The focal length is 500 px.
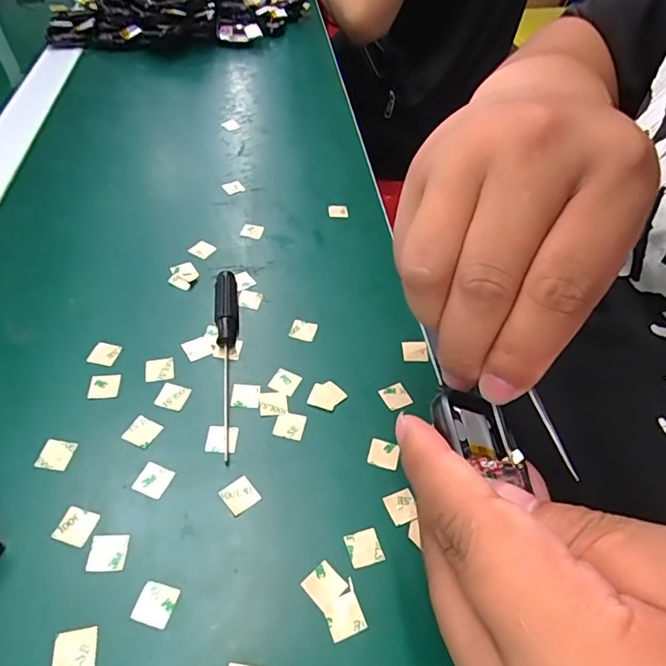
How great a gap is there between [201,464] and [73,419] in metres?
0.07

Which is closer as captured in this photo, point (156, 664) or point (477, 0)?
point (156, 664)

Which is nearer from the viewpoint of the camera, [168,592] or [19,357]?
[168,592]

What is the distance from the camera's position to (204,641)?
0.20 meters

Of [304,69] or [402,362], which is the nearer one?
[402,362]

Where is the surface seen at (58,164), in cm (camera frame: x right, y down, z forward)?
(-23.2, -14.2, 42.4)

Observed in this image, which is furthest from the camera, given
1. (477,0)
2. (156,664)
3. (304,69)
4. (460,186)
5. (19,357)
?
(477,0)

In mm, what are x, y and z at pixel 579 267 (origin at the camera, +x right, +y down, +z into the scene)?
(72, -19, 146)

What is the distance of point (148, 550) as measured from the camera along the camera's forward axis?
224 millimetres

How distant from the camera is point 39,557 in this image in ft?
0.71

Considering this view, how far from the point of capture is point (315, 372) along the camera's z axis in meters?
0.30

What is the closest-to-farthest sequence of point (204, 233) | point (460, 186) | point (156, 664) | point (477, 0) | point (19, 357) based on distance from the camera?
1. point (460, 186)
2. point (156, 664)
3. point (19, 357)
4. point (204, 233)
5. point (477, 0)

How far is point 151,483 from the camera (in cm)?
24.5

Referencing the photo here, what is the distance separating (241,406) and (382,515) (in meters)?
0.10

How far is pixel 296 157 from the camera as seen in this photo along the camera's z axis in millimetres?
458

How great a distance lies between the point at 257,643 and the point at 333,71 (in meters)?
0.59

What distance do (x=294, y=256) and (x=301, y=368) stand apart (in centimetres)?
10.5

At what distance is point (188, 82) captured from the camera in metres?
0.55

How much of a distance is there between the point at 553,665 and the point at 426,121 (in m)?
0.91

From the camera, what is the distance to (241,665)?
0.653 feet

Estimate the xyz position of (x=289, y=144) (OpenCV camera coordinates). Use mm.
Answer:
(-41, -176, 469)

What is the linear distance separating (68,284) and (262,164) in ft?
0.65

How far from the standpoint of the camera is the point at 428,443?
14.7 centimetres
